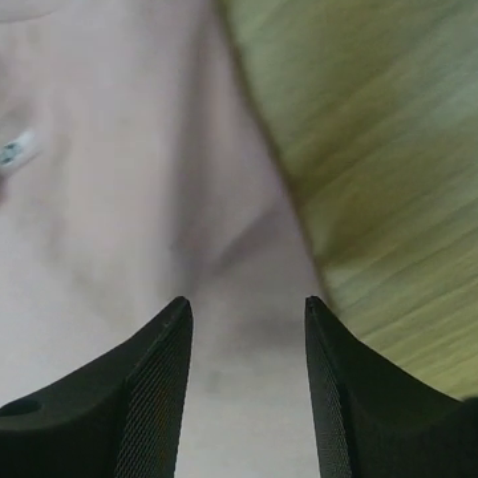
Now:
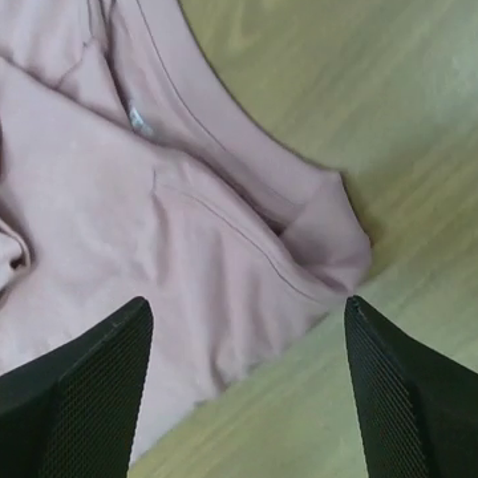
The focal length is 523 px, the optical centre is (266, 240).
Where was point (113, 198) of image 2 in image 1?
out of view
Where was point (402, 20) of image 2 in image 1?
out of view
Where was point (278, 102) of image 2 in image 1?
out of view
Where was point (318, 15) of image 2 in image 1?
out of view
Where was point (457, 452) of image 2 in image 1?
on the gripper
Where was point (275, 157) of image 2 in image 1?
out of view
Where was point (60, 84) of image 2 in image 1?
out of view
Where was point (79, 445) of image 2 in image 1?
on the gripper
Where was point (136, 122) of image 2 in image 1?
out of view
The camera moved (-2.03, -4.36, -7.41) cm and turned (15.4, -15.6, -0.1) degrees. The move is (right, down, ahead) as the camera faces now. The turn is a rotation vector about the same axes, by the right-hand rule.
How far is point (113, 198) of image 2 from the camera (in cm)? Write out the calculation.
In image 1: out of view, so can't triangulate
Depth by eye ≈ 25.0 cm
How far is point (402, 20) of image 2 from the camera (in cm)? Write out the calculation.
In image 1: out of view, so can't triangulate
Depth by eye ≈ 18.6 cm
